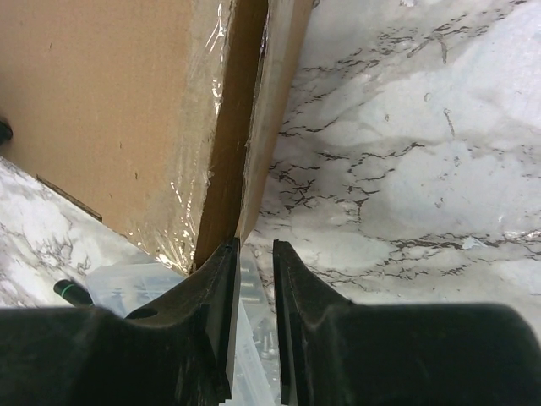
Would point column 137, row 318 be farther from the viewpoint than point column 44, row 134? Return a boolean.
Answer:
false
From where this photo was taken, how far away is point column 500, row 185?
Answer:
14.0cm
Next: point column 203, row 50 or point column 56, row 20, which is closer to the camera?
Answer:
point column 203, row 50
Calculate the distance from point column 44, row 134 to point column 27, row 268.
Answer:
30.7cm
